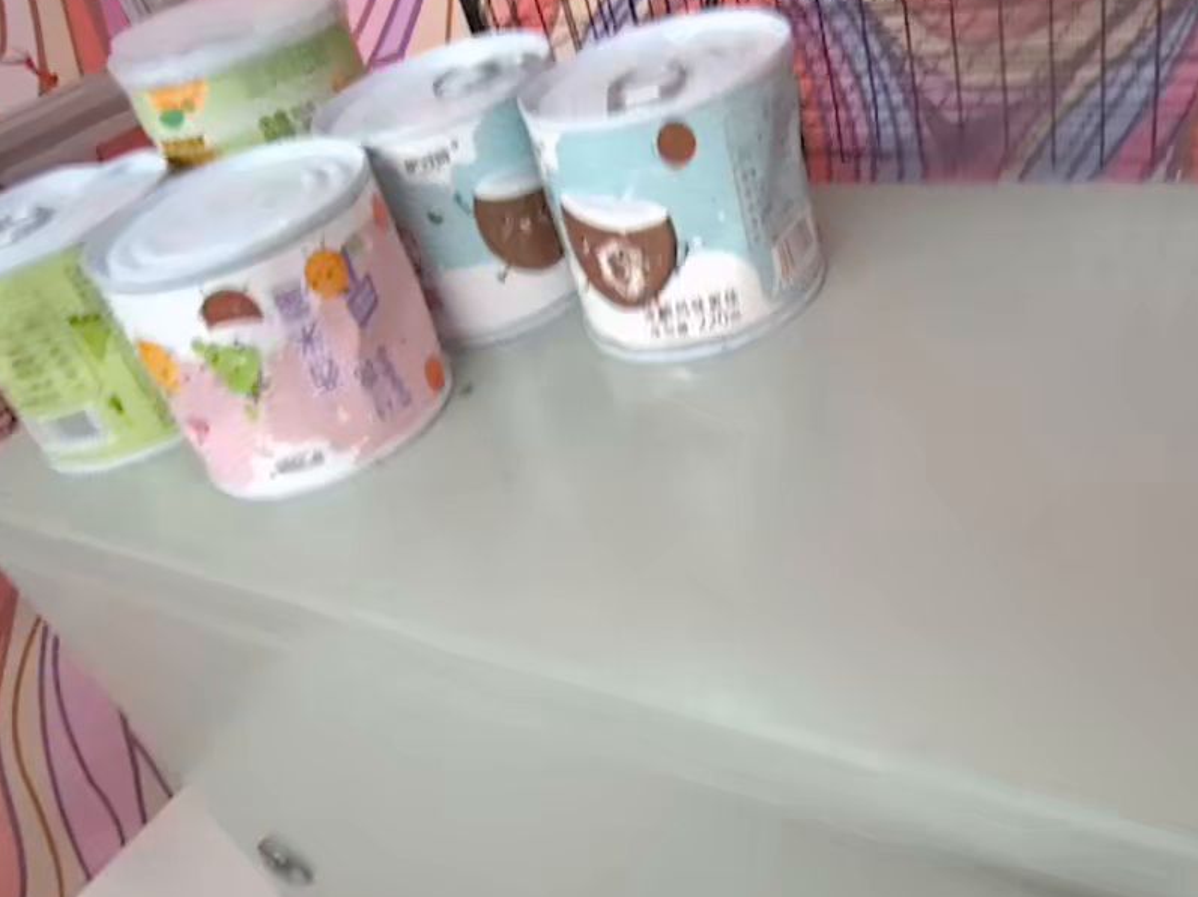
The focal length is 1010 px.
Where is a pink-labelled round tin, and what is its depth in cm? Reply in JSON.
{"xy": [256, 275], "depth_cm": 24.1}
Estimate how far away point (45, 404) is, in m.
0.30
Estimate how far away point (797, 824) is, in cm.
19.3
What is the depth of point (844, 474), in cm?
22.7
